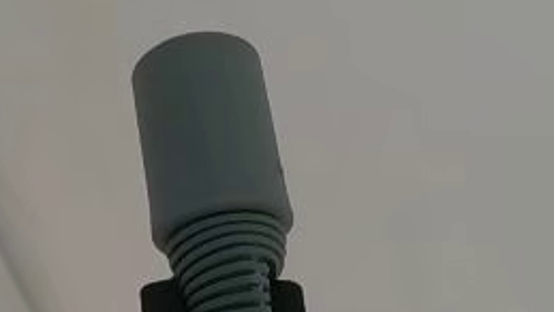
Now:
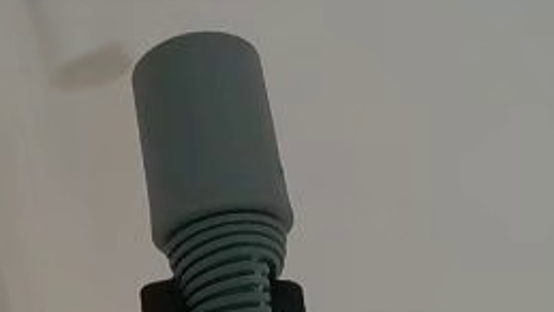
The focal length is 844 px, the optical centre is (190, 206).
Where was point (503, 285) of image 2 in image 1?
out of view
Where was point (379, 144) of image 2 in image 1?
out of view
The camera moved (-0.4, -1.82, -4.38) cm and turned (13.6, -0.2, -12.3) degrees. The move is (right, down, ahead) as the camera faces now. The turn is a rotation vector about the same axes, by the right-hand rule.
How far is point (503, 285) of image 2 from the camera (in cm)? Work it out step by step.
Same point in image 1: out of view, so can't triangulate
Depth by eye ≈ 39.5 cm
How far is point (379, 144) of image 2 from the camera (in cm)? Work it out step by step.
Same point in image 1: out of view, so can't triangulate
Depth by eye ≈ 40.9 cm
